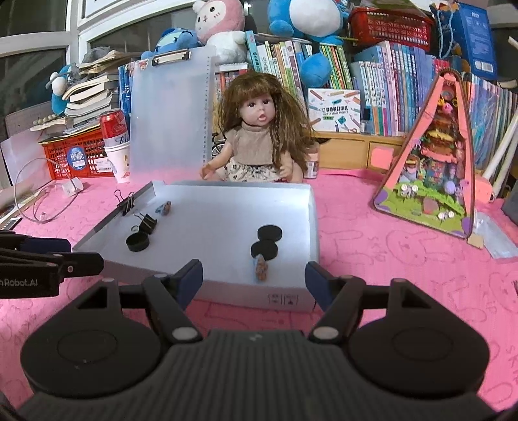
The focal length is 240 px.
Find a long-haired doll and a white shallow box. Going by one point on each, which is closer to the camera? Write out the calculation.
Long-haired doll: pixel (265, 126), depth ≈ 44.1 cm
White shallow box: pixel (213, 222), depth ≈ 35.4 cm
Depths: 35.4 < 44.1
Closer to the camera: white shallow box
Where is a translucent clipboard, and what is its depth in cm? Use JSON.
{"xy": [173, 85], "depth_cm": 47.6}
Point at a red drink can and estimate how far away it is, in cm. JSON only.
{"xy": [112, 121], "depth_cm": 46.0}
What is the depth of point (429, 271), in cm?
23.6
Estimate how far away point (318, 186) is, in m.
0.47
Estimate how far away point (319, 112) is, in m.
0.48
